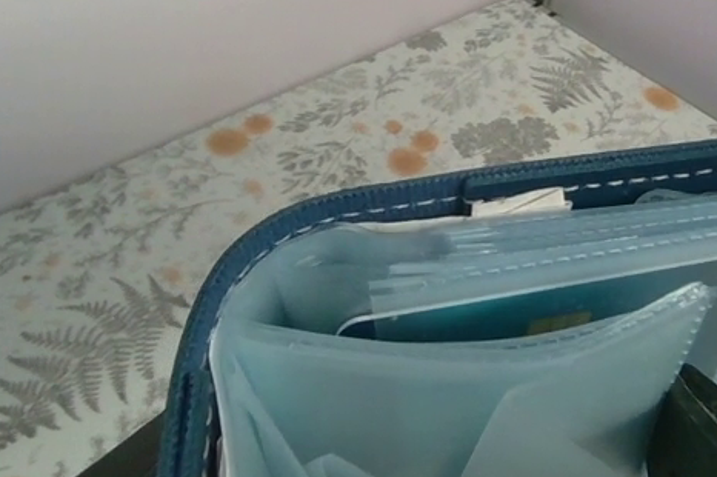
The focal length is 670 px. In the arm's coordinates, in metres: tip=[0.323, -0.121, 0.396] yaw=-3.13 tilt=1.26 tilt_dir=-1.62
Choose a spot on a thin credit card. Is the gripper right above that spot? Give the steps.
Thin credit card: at (551, 308)
Spot straight below the gripper: (460, 400)
Offset right in the picture ~ 0.008 m
Offset up in the picture ~ 0.001 m
Picture right, in the arm's axes = (cos(yaw), sin(yaw)) = (cos(-3.13), sin(-3.13)) = (-1.000, -0.012)
Picture up, in the arm's axes = (-sin(yaw), cos(yaw)) = (0.012, -1.000)
Move = offset right * picture right + offset up * picture up = 0.008 * (-1.000, -0.012) + 0.001 * (0.012, -1.000) = (-0.008, -0.001) m
New position = tip + move = (0.323, -0.121) + (-0.008, -0.001) = (0.315, -0.122) m
Distance to move = sqrt((-0.008)**2 + (-0.001)**2) = 0.008 m
Lined up (within 0.02 m)? 0.008 < 0.02, so yes
